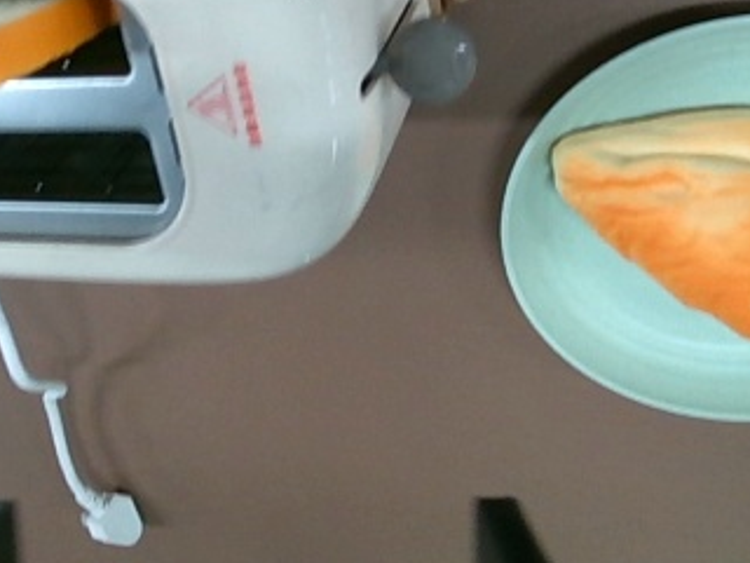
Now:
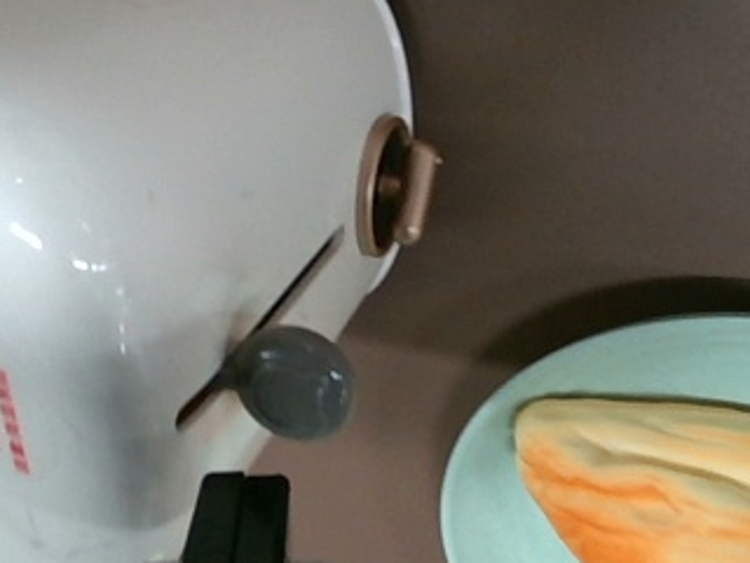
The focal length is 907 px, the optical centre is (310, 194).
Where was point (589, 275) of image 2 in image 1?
[595, 24]
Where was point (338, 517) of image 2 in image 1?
[410, 283]
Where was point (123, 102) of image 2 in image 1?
out of view
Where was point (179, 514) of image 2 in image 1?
[363, 166]
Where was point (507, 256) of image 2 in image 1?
[528, 22]
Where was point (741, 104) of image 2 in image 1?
out of view
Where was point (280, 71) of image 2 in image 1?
out of view
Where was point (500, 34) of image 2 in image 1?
out of view
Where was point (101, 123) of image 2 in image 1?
out of view
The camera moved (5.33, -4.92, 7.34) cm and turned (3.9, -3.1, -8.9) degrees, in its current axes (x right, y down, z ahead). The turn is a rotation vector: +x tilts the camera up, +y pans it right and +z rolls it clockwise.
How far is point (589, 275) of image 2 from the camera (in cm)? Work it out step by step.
Match in image 1: (595, 24)
Lens distortion: small
Corrected for the turn = (595, 24) rotated by (-3.9, 3.1, 8.9) degrees = (665, 135)
Shift in y = 135 - 275 = -140 px
Pixels from centre = 135 - 194 = -59 px
Depth = (focal length · move down - pixels from centre · move ahead) / shift = (907 · (-4.92) - (-59) · 7.34) / (-140) = (-4462.44 - (-433.06)) / (-140) = -4029.38 / (-140) = 28.8 cm
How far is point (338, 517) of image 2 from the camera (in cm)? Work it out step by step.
Match in image 1: (410, 283)
Lens distortion: small
Corrected for the turn = (410, 283) rotated by (-3.9, 3.1, 8.9) degrees = (441, 365)
Shift in y = 365 - 517 = -152 px
Pixels from centre = 365 - 194 = 171 px
Depth = (focal length · move down - pixels from centre · move ahead) / shift = (907 · (-4.92) - 171 · 7.34) / (-152) = (-4462.44 - 1255.14) / (-152) = -5717.58 / (-152) = 37.6 cm
